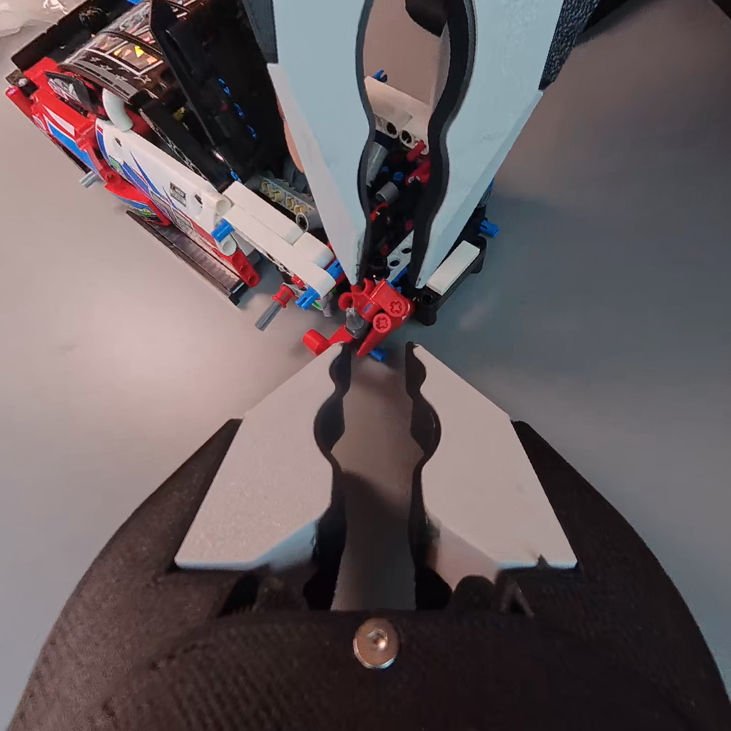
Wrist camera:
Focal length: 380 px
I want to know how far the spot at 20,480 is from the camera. 7.0 inches
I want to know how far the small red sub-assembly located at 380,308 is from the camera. 5.7 inches
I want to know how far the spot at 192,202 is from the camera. 6.5 inches
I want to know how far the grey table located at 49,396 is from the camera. 7.6 inches
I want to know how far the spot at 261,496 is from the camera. 2.9 inches
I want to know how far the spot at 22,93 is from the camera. 8.7 inches
